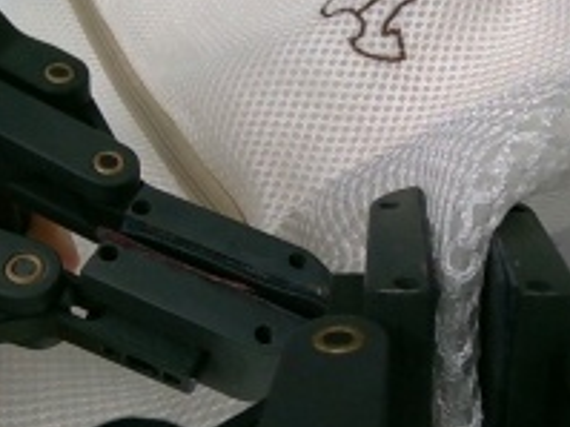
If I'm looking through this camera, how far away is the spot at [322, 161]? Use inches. 8.2
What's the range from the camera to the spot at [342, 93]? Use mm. 216
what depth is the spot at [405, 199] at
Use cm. 10.1
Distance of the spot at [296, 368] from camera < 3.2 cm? No
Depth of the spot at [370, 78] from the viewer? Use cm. 21.5
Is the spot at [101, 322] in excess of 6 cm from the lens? Yes
